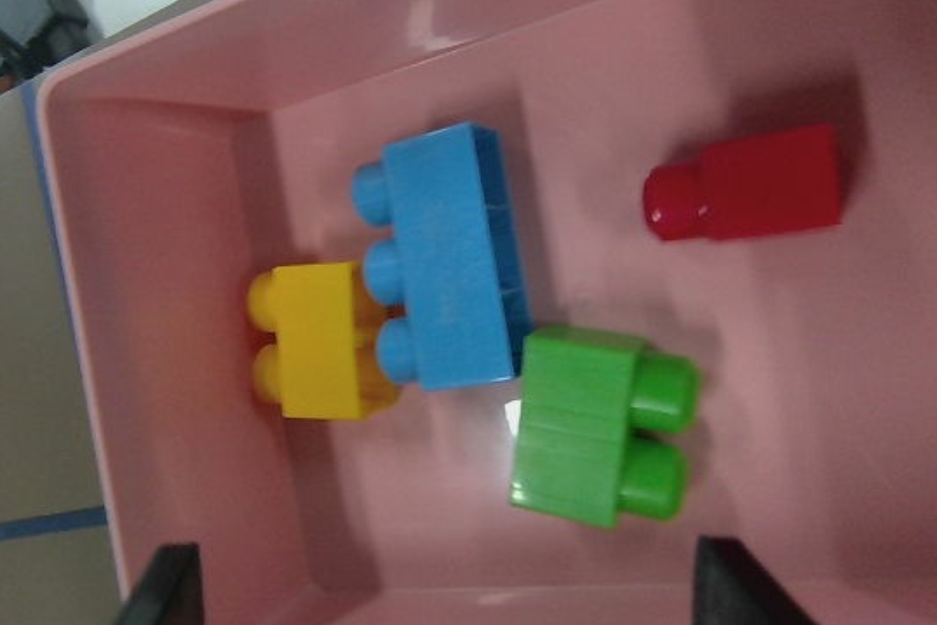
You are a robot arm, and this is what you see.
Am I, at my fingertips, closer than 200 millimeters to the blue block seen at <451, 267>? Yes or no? Yes
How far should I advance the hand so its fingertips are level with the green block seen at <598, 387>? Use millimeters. 119 millimeters
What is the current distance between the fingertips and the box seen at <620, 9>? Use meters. 0.218 meters
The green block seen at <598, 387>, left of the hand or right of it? Right
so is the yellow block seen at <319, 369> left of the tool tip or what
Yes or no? Yes
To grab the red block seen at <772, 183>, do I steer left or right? Right
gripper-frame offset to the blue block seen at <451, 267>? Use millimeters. 13 millimeters right, 42 millimeters up, 143 millimeters forward
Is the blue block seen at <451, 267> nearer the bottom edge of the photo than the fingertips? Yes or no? No
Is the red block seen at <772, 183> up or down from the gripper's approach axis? Up
